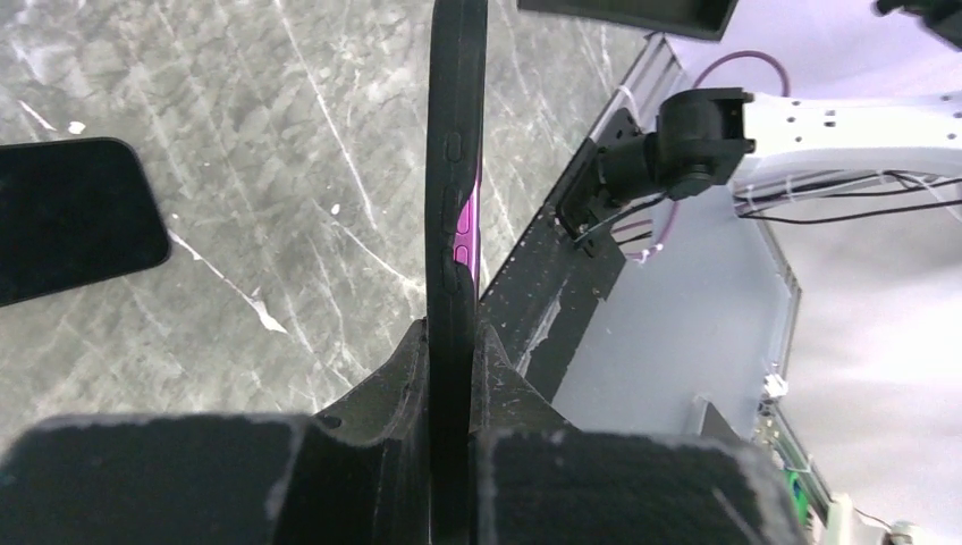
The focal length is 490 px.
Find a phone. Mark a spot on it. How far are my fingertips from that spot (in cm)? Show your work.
Where the fingertips would meet: at (459, 333), depth ≈ 14.9 cm
Phone: at (82, 224), depth ≈ 24.1 cm
Ahead = object depth - fingertip depth = 24.1 - 14.9 = 9.2 cm
Right of the fingertips ≈ -19.2 cm
Down from the fingertips ≈ -4.3 cm
Straight-line distance = √(ahead² + right² + down²) = √(9.2² + (-19.2)² + (-4.3)²) = 21.7 cm
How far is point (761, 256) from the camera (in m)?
0.82
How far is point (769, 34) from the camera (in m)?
0.62
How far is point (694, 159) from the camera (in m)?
0.43
